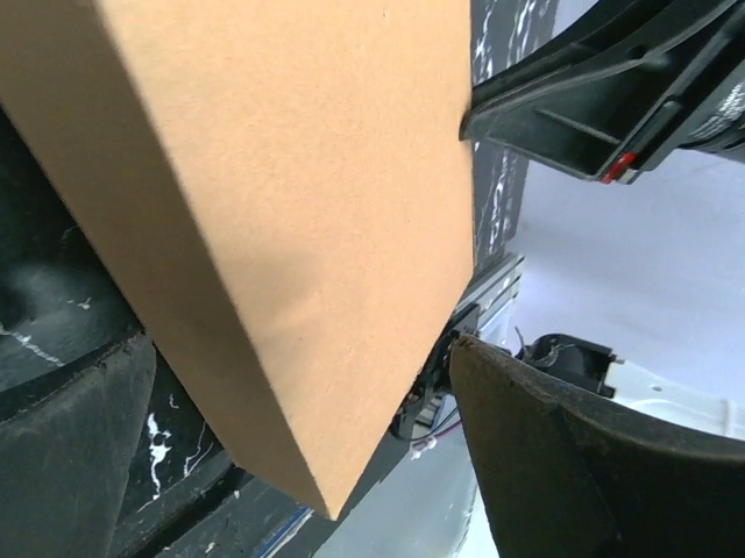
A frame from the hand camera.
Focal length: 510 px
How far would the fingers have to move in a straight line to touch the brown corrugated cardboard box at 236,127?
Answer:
6.4 centimetres
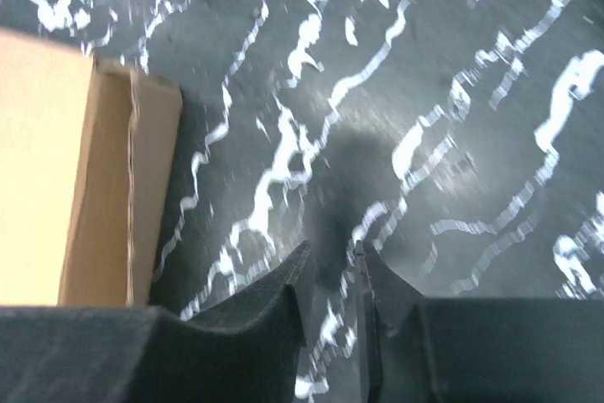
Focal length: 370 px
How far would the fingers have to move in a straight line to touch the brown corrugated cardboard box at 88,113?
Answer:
9.9 centimetres
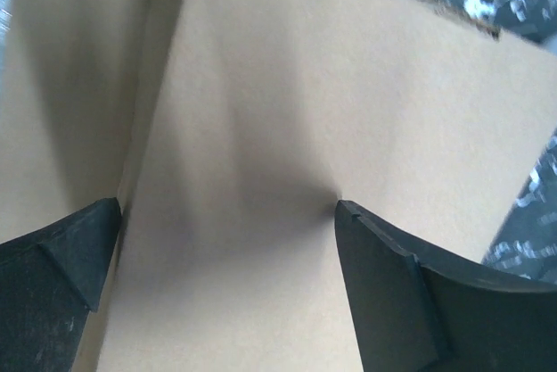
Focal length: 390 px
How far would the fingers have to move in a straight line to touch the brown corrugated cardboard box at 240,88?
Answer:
4.9 centimetres
